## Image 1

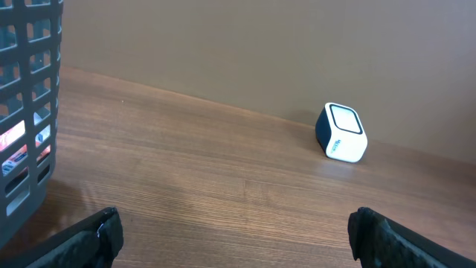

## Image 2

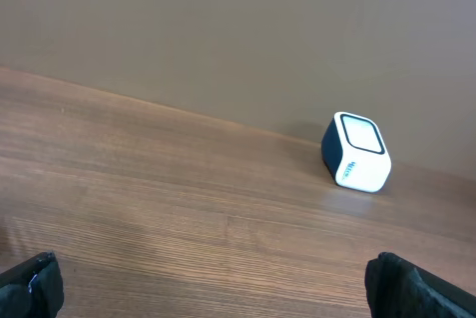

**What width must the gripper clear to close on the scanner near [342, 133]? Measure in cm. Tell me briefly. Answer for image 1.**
About 12.0 cm across.

